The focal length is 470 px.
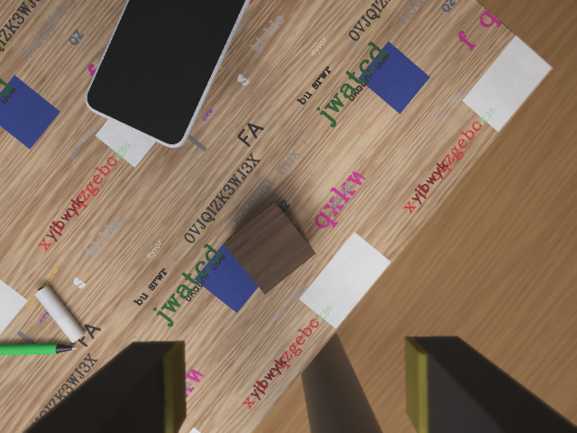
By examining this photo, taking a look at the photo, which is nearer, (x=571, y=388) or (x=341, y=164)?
(x=341, y=164)

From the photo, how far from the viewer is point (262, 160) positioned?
0.342 m

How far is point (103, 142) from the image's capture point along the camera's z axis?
13.26 inches

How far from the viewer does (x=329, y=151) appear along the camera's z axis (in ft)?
1.126

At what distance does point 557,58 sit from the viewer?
1001mm

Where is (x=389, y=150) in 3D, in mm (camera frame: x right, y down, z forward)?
(74, -48, 345)

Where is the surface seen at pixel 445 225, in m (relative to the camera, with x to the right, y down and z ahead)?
(0.338, 0.020, 1.013)

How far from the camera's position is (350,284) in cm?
35.0

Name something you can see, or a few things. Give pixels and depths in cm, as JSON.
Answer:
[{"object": "battery", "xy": [59, 313], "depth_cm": 33.3}, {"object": "phone", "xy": [163, 65], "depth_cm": 32.7}, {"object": "pen", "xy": [33, 348], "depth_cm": 33.6}, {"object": "cube", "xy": [269, 247], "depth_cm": 30.3}]

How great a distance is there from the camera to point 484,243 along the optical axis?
1019 mm

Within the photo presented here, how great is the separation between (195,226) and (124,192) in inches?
2.20

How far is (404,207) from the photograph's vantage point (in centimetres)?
34.8

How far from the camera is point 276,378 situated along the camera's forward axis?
352mm

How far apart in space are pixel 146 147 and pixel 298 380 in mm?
802

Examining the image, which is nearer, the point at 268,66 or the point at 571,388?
the point at 268,66

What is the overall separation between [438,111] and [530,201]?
790mm

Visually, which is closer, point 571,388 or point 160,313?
point 160,313

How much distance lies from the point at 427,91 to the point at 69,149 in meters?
0.261
